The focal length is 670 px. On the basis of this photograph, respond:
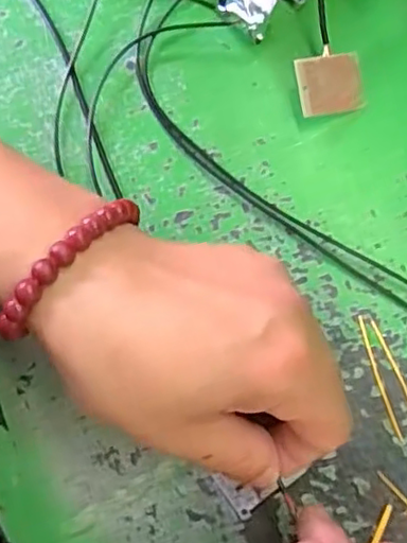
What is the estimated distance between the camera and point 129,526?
280 mm

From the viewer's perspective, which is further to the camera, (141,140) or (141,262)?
(141,140)

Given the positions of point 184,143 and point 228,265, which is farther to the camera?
point 184,143

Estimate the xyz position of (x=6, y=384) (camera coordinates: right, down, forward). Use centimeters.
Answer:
(-8.3, 4.8, 29.0)

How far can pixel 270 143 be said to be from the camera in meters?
0.297

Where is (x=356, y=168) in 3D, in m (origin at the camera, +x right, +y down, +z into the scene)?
(0.069, -0.046, 0.296)

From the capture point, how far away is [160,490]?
0.281 m

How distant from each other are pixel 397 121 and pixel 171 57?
0.109 meters

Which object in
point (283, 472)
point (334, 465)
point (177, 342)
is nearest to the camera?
point (177, 342)

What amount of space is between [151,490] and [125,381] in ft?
0.291

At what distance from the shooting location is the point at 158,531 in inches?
11.00

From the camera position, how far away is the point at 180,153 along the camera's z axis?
300 mm

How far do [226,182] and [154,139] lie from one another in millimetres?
39

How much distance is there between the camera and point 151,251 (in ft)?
0.735

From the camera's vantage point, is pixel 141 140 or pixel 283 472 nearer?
pixel 283 472

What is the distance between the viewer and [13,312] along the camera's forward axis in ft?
0.687

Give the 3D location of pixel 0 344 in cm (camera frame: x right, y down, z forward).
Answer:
(-8.7, 3.1, 29.2)

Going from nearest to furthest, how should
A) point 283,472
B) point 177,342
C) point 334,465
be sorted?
point 177,342
point 283,472
point 334,465

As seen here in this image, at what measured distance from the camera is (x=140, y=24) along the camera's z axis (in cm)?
30.9

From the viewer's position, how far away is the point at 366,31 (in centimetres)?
30.1

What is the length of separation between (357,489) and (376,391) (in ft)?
0.130

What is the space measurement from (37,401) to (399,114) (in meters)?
0.204
